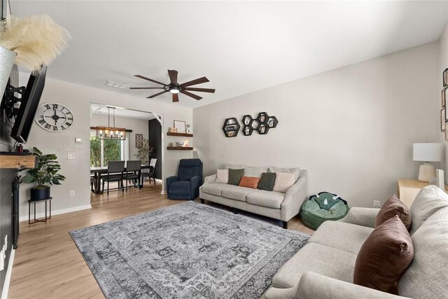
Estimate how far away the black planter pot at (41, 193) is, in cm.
310.5
